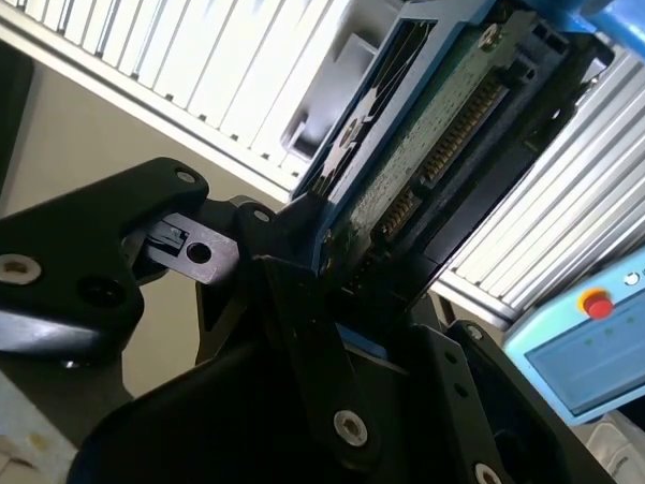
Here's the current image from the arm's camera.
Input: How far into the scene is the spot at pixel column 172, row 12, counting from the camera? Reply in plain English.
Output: The z-distance from the camera to the spot at pixel column 172, row 12 is 43.0 centimetres.
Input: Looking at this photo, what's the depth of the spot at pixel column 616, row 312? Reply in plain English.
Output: The estimated depth of the spot at pixel column 616, row 312 from the camera is 52.7 centimetres.
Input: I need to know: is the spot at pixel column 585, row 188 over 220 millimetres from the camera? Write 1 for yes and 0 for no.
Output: 1
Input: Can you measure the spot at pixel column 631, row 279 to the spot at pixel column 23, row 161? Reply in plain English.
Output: The segment joining the spot at pixel column 631, row 279 and the spot at pixel column 23, row 161 has a length of 167.7 centimetres.
